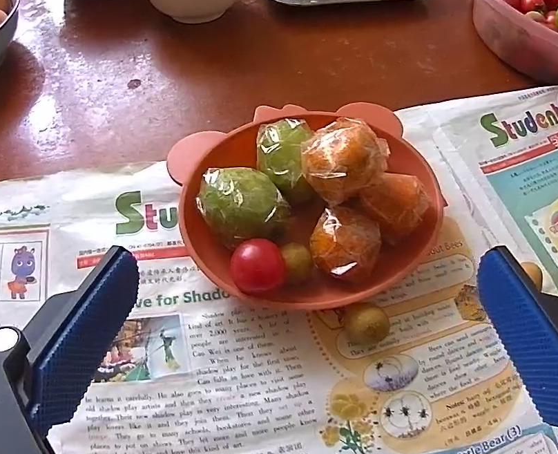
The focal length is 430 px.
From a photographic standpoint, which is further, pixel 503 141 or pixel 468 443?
pixel 503 141

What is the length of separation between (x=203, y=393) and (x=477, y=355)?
150 millimetres

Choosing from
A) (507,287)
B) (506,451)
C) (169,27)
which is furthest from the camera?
(169,27)

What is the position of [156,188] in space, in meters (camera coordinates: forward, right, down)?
(0.267, -0.079, -0.023)

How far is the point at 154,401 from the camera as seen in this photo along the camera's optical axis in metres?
0.203

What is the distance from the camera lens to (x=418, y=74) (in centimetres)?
34.4

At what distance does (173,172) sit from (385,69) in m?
0.212

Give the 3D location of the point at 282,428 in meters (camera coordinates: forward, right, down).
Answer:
(0.200, 0.001, 0.103)

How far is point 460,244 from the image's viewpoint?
256mm

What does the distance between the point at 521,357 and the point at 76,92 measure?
0.357 metres

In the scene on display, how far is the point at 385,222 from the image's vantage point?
229 millimetres

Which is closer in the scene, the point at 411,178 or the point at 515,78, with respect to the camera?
the point at 411,178

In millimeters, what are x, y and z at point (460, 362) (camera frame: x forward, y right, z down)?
(216, 99, 80)

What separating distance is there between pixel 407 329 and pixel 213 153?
6.13 inches

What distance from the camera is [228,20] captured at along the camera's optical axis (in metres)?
0.379

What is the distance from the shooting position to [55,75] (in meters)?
0.332

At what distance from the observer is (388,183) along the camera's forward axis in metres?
0.230

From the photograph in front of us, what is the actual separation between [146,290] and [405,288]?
5.82 inches

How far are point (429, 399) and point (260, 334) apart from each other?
98 mm

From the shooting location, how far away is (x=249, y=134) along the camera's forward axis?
27.0cm

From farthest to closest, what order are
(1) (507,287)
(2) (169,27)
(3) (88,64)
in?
(2) (169,27) > (3) (88,64) > (1) (507,287)

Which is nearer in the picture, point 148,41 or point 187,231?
point 187,231

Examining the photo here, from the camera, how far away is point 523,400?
201 mm
